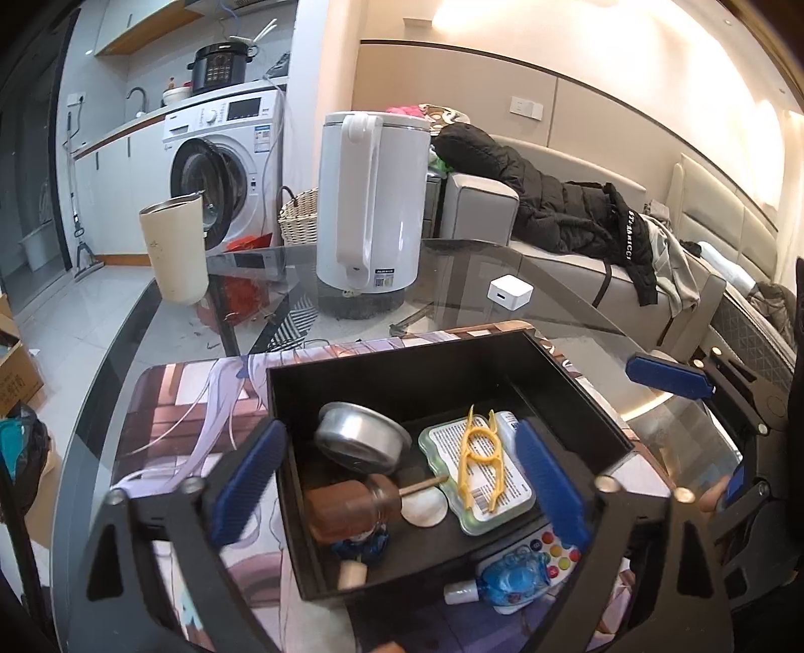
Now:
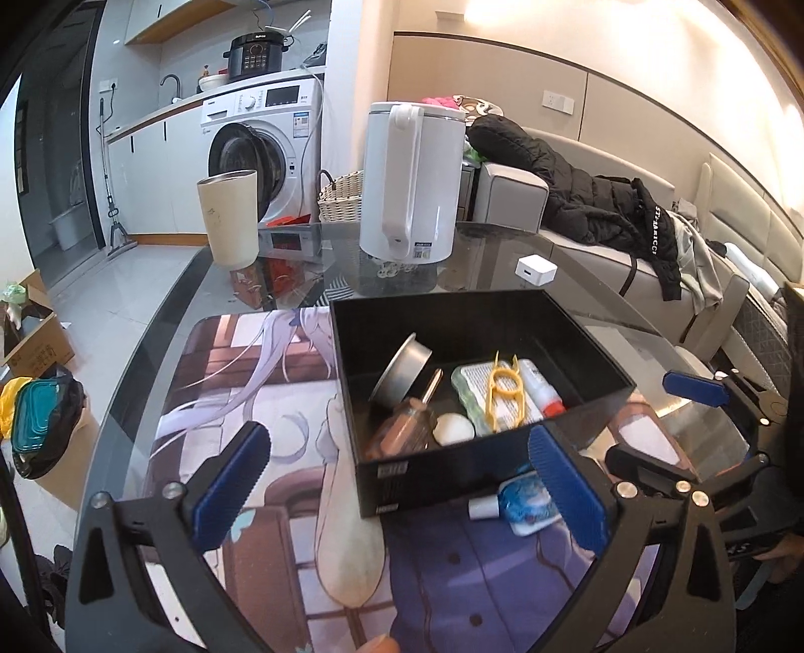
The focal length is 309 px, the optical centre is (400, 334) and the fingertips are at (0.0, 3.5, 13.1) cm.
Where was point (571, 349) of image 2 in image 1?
[555, 396]
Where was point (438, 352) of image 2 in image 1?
[403, 408]
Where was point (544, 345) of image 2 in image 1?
[524, 392]
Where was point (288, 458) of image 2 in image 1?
[242, 541]
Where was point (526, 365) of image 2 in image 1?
[505, 418]
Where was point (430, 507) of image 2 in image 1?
[401, 593]
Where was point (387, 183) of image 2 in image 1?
[341, 204]
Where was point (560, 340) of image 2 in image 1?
[543, 386]
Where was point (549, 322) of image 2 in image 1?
[531, 367]
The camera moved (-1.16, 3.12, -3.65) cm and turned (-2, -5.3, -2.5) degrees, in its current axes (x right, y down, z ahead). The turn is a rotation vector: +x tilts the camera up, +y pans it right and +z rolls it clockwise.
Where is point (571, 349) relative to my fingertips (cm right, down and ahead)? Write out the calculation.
Same point in image 1: (555, 396)
Lens distortion: too large to triangulate
Depth ≈ 21.0 cm
Right of the camera ≈ 13.1 cm
Down from the camera ≈ 1.2 cm
From the fingertips = (right, down, depth) - fingertips = (13.1, 1.2, 21.0) - (0.0, 3.5, 13.1) = (13.1, -2.3, 7.9) cm
Is that point where the fingertips would close? no
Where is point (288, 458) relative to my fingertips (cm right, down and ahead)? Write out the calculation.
Same point in image 1: (242, 541)
Lens distortion: too large to triangulate
Depth ≈ 18.0 cm
Right of the camera ≈ -7.3 cm
Down from the camera ≈ 8.1 cm
From the fingertips = (right, down, depth) - fingertips = (-7.3, 8.1, 18.0) - (0.0, 3.5, 13.1) = (-7.3, 4.6, 4.9) cm
Is that point where the fingertips would close? no
